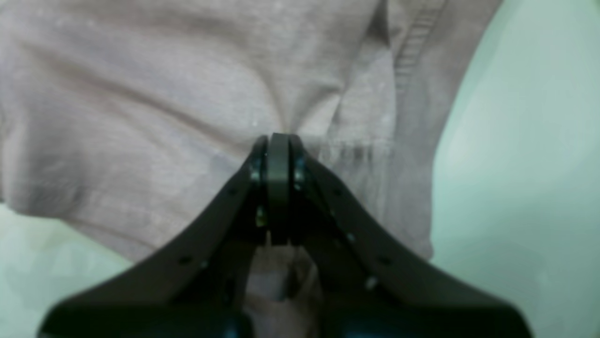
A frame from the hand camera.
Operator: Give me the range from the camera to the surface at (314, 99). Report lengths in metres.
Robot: ~0.129 m.
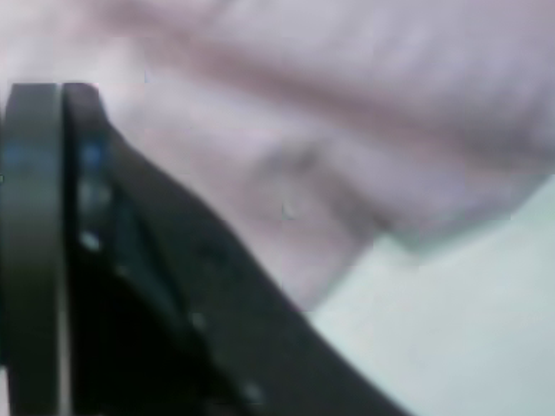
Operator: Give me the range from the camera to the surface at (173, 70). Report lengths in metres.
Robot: ~0.195 m.
